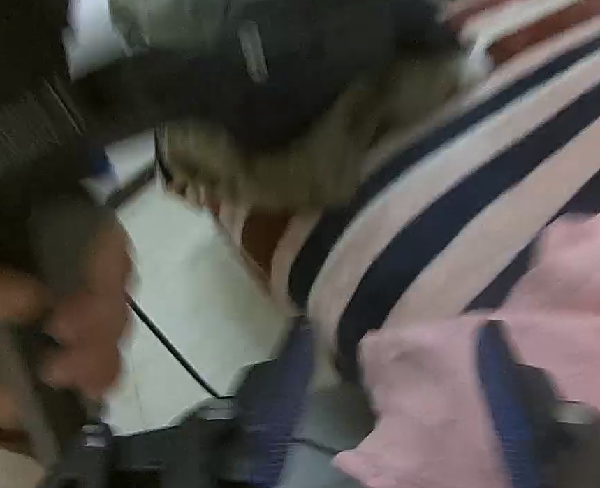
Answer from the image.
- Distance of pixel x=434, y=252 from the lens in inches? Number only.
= 8.4
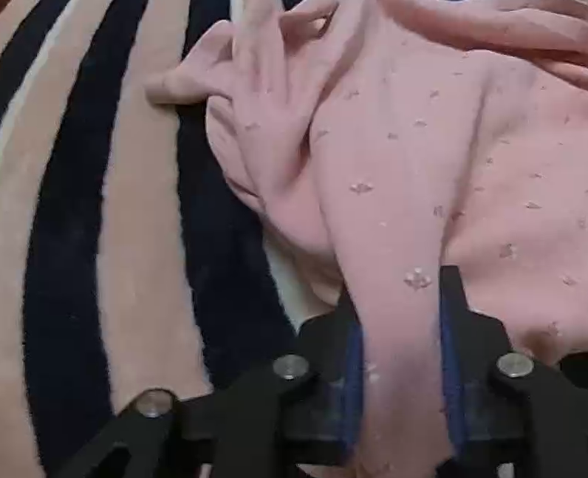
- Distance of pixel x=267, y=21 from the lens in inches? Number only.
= 9.0
